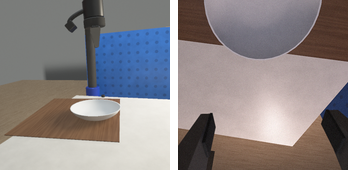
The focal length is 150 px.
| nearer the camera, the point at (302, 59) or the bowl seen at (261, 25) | the bowl seen at (261, 25) |
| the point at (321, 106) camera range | 48 cm |
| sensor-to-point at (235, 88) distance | 41 cm |
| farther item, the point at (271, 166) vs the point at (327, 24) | the point at (271, 166) |
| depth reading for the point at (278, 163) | 214 cm |
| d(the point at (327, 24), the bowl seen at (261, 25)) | 13 cm |
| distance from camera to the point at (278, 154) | 199 cm |
